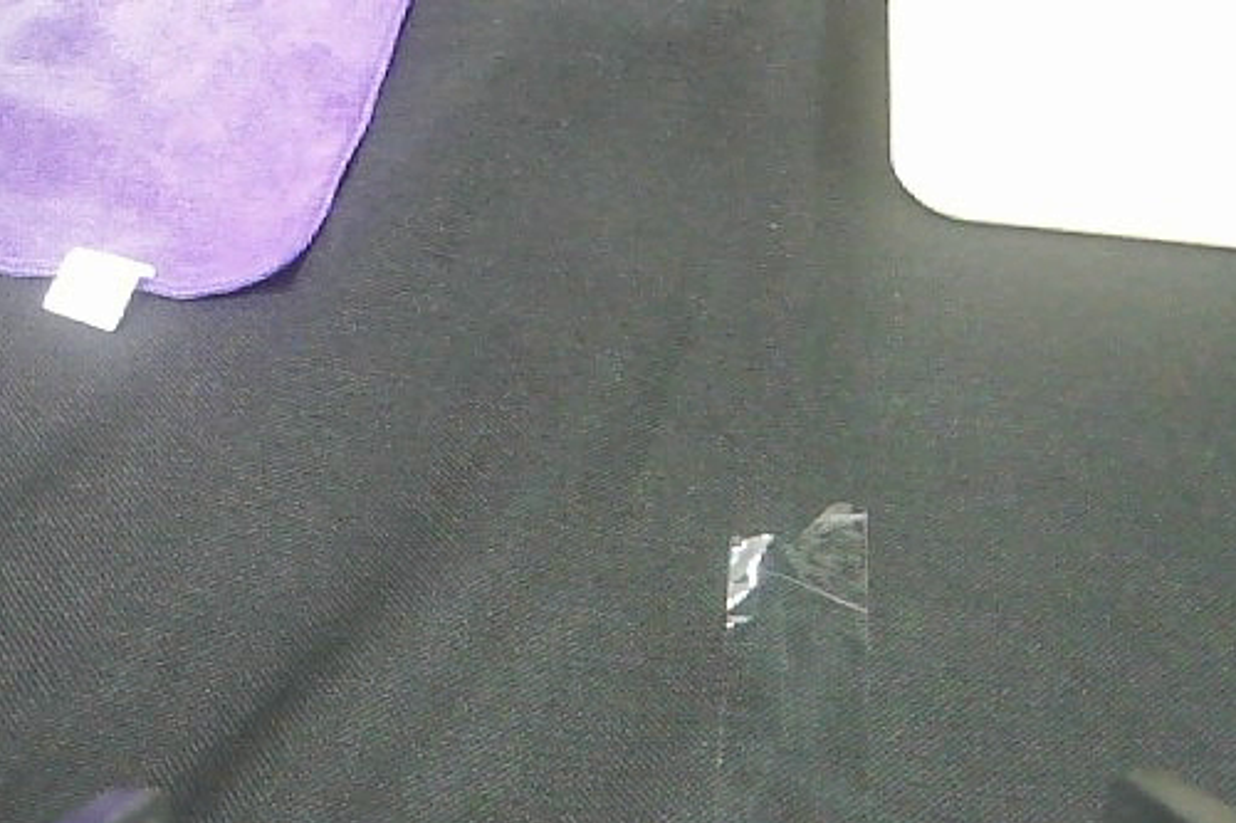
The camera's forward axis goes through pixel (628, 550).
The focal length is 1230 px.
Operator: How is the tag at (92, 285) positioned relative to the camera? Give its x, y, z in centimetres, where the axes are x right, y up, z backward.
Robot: (-19.2, 9.5, -44.7)
